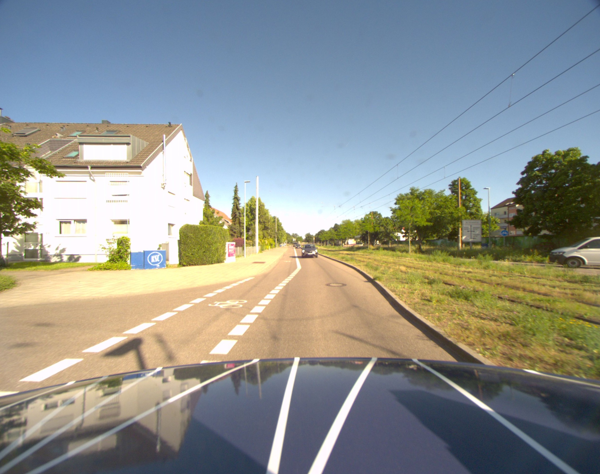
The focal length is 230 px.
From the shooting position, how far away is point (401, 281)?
9.90 m

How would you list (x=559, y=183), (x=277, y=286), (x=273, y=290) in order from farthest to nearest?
1. (x=559, y=183)
2. (x=277, y=286)
3. (x=273, y=290)

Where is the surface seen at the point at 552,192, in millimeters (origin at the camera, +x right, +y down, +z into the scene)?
(24241, -4280, 22486)

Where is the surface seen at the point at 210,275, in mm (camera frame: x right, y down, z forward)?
(-4805, 2059, 12163)

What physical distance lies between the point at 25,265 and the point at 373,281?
20.8 m

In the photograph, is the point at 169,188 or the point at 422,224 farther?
the point at 422,224

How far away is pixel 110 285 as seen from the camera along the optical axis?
9.14 metres

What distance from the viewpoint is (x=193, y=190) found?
24.4m

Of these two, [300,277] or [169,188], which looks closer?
[300,277]

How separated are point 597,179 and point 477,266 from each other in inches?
661

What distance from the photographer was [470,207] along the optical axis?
120ft

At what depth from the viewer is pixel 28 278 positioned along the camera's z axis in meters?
10.2

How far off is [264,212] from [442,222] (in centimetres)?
3613

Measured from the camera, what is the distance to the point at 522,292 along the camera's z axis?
313 inches

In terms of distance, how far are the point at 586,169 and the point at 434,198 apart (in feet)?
52.1

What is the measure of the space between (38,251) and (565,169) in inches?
1799

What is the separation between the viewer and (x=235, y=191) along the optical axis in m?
40.5

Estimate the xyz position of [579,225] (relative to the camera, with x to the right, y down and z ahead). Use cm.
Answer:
(2508, -99, 2098)

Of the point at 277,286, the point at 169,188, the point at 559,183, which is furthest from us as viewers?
the point at 559,183

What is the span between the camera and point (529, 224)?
2455 centimetres

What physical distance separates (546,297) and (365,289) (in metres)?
5.52

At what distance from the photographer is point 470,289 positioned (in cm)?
861
